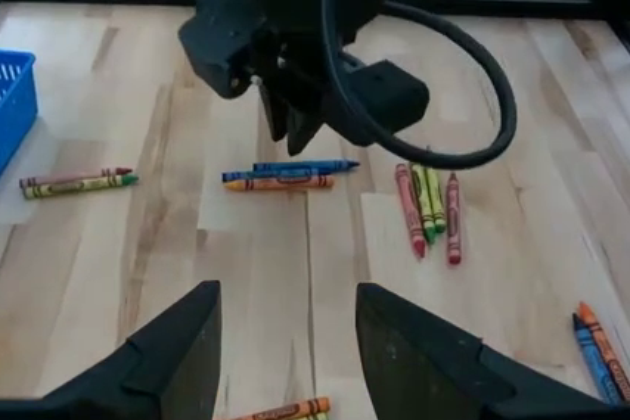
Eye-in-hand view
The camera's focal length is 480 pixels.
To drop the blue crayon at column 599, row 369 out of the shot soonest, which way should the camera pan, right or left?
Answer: left
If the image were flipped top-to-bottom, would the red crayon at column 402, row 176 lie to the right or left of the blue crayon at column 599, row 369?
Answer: left
